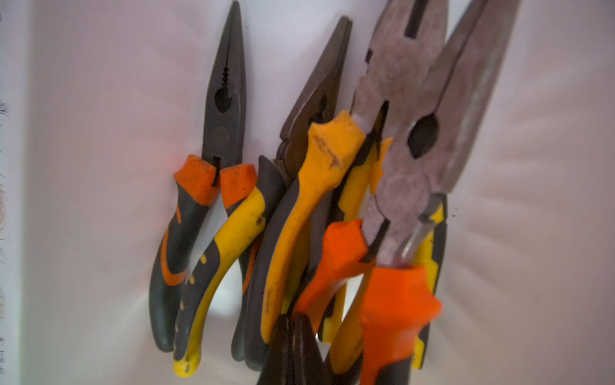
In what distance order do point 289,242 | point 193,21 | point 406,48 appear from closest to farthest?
point 406,48
point 289,242
point 193,21

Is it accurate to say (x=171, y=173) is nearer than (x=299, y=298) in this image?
No

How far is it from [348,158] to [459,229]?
72 millimetres

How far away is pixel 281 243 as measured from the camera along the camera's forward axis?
0.08m

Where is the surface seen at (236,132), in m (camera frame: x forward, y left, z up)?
(0.098, 0.029, 0.028)

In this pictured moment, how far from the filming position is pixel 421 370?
0.11m

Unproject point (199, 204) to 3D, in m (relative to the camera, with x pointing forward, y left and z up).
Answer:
(0.100, 0.047, -0.002)

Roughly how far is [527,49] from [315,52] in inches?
3.31

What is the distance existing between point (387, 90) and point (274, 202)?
2.19 inches

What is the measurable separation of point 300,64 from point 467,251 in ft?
0.37

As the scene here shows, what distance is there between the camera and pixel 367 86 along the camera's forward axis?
0.07m

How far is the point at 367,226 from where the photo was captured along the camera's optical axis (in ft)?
0.22

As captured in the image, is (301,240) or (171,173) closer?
(301,240)

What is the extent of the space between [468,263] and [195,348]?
0.13 m

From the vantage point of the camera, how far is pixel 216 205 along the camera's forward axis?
0.12 m

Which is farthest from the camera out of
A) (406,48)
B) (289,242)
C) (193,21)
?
(193,21)

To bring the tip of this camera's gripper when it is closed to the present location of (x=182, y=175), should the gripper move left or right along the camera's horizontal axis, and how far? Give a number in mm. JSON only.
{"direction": "left", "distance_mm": 55}

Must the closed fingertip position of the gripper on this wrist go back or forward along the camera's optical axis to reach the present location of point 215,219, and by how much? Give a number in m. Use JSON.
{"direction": "forward", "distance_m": 0.025}

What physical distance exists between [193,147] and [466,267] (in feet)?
0.48

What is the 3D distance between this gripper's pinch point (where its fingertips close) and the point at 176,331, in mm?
57

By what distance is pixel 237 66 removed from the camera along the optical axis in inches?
3.77

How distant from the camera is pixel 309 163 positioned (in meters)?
0.08

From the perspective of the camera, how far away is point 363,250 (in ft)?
0.22

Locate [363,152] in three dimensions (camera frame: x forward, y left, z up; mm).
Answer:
(79, -23, 16)

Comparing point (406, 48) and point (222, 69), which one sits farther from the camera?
point (222, 69)

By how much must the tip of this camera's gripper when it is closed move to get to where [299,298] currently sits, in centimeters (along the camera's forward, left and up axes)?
(-0.6, 0.0, 1.2)

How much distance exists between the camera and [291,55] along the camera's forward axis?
0.336ft
